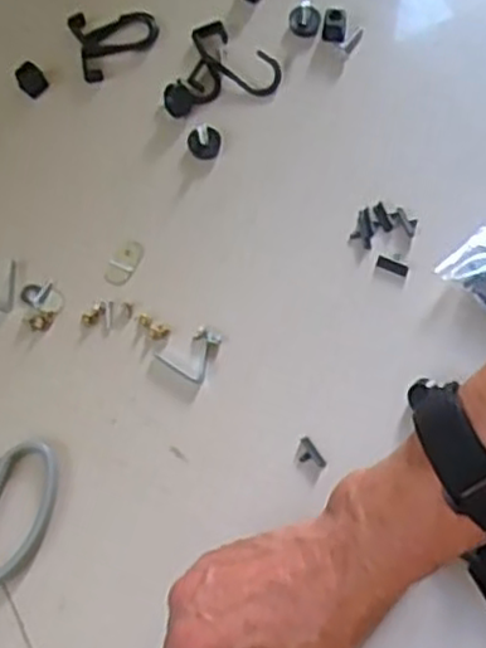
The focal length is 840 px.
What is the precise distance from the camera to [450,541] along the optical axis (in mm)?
330

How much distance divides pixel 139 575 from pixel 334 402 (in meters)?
0.147

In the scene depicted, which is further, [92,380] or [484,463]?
[92,380]

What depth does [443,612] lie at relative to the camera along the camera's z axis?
0.432 meters

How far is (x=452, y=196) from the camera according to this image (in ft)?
1.720

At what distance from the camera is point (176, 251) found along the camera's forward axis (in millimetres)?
526

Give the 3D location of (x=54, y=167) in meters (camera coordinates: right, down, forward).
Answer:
(-0.121, -0.099, 0.558)

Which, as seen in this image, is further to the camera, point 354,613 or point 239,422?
point 239,422

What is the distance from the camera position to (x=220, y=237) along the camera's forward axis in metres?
0.530

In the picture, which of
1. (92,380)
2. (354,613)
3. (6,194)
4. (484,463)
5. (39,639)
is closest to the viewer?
(484,463)

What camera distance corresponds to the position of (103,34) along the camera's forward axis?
0.586 meters

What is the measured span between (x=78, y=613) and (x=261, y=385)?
16.2cm

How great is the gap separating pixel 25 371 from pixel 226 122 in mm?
206

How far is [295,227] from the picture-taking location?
530mm

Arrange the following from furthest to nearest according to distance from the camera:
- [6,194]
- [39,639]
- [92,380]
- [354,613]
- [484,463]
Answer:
[6,194] → [92,380] → [39,639] → [354,613] → [484,463]

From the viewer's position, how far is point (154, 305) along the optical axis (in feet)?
1.677

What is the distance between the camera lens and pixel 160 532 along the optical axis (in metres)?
0.459

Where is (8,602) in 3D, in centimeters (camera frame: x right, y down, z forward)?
(-12.8, 15.1, 44.8)

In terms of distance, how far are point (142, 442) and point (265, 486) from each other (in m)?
0.075

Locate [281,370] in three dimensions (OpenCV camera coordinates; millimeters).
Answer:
(23, 28, 492)

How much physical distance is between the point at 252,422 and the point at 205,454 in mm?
33

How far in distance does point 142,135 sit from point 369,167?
14.9 cm

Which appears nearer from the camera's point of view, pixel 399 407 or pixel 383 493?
pixel 383 493
